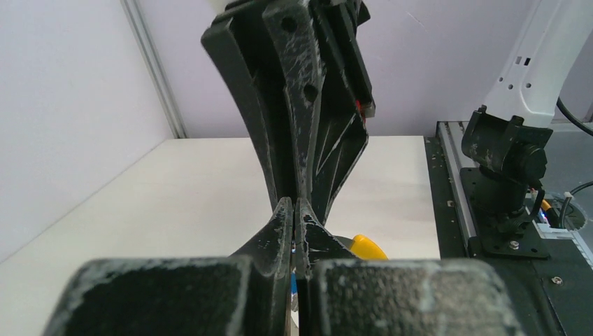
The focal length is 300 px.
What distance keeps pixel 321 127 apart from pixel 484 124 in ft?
0.998

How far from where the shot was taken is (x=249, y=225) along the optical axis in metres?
0.498

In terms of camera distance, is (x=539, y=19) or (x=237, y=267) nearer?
(x=237, y=267)

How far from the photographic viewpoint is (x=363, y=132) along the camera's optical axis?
192 millimetres

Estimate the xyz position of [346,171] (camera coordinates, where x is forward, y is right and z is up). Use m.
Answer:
(0.191, 0.030, -0.001)

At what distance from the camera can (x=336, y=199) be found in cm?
52.0

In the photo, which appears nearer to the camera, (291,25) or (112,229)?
(291,25)

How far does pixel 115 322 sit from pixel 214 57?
0.150 metres

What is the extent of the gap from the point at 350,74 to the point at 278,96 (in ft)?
0.151

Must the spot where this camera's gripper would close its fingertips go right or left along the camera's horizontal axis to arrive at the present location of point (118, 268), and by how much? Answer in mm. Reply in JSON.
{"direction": "left", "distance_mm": 18}

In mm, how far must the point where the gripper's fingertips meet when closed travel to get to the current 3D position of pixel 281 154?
34

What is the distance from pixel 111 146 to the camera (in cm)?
70.2

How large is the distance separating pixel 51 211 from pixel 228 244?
1.280 feet

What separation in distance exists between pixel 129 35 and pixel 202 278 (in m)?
0.888

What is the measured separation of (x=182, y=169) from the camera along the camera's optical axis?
698mm

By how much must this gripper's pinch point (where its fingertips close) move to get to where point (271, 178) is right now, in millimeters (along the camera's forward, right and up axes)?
(18, -13, 13)

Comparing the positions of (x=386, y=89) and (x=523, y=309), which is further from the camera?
(x=386, y=89)

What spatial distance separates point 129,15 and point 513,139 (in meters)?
0.852

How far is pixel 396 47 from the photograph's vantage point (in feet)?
2.128

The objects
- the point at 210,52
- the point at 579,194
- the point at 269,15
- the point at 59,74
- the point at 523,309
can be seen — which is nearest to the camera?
the point at 269,15

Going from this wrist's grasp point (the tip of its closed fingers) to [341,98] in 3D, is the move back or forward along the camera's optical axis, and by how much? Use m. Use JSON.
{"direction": "forward", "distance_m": 0.024}

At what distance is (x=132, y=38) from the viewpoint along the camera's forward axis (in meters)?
0.749

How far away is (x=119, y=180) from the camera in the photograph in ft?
2.287

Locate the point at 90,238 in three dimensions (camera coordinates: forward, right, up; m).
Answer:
(0.530, -0.370, -0.120)

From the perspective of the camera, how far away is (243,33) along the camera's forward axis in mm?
154

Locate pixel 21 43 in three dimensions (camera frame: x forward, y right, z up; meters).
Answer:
(0.529, -0.491, 0.224)

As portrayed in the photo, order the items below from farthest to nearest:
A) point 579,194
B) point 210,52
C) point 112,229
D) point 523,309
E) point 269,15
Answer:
point 112,229 > point 579,194 > point 523,309 > point 210,52 > point 269,15
